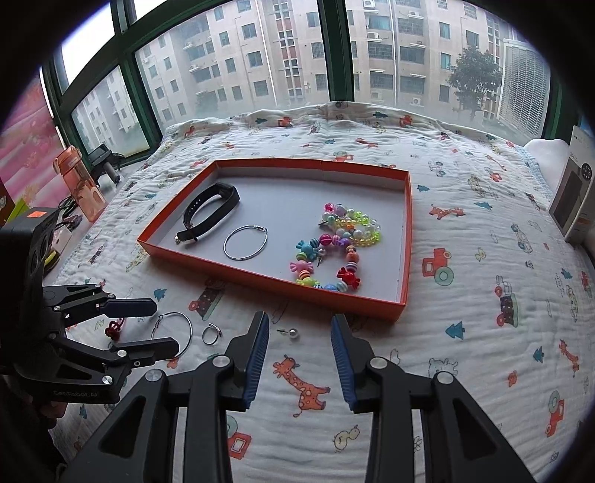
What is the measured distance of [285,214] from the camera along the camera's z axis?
0.870ft

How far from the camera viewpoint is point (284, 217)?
26.2cm

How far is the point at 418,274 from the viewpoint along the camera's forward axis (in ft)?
0.621

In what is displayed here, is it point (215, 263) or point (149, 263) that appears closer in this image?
point (215, 263)

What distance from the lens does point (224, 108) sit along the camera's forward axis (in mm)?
513

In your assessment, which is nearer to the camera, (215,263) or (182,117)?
(215,263)

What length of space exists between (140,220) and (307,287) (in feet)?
1.093

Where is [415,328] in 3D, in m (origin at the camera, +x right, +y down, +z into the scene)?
(0.092, 0.057, 0.157)

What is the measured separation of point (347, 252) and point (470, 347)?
0.452ft

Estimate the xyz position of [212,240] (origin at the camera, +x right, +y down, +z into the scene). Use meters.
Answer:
(-0.102, -0.020, 0.255)

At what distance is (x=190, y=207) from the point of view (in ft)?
0.936

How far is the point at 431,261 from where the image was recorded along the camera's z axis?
0.195 m

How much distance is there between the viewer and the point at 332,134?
1.293 feet

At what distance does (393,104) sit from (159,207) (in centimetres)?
54.1

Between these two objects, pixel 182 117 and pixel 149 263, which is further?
pixel 182 117

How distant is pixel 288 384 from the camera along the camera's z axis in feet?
0.479

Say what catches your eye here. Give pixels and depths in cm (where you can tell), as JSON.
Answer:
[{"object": "stud earring", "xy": [290, 333], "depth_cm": 16.9}, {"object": "black wristband", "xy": [208, 212]}, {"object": "orange bottle", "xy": [78, 182]}, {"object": "white box", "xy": [573, 197]}, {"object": "orange tray", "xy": [407, 230], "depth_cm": 19.8}, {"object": "silver ring", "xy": [212, 334]}]

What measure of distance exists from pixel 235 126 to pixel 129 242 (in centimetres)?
38.3
